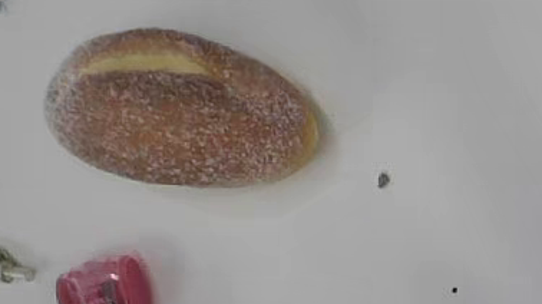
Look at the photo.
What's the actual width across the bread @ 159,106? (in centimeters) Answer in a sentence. The width across the bread @ 159,106 works out to 5.8 cm.
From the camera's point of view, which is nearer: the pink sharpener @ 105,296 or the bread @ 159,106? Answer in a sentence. Comparing the pink sharpener @ 105,296 and the bread @ 159,106, the smaller distance from the camera belongs to the bread.
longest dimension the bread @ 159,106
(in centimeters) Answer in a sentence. In real life, the bread @ 159,106 is about 11.1 cm long.
